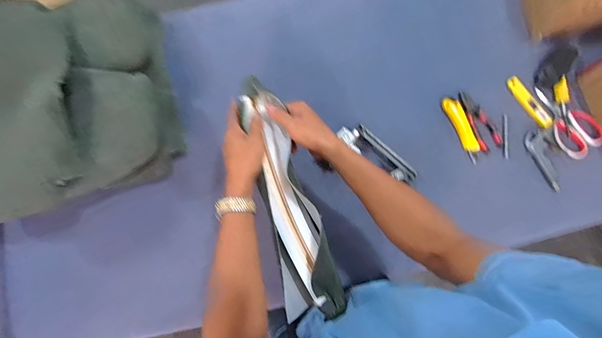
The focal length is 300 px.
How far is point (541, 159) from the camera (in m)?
0.671
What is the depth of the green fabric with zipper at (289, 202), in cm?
48.9
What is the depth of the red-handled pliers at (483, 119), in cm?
69.1
